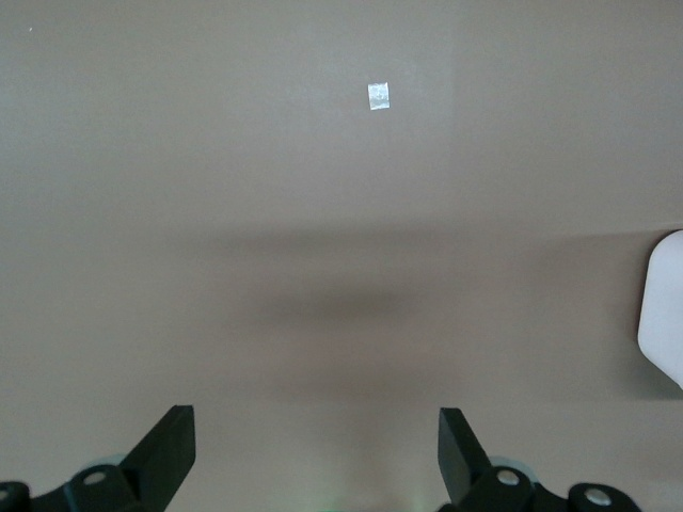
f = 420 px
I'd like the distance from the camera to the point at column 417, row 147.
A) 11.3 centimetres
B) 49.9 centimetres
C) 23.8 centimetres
B)
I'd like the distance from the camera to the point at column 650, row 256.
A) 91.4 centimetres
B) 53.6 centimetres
B)
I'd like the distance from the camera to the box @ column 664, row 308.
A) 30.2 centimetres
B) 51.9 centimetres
B)
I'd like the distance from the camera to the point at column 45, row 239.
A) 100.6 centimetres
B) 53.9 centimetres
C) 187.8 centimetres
B)
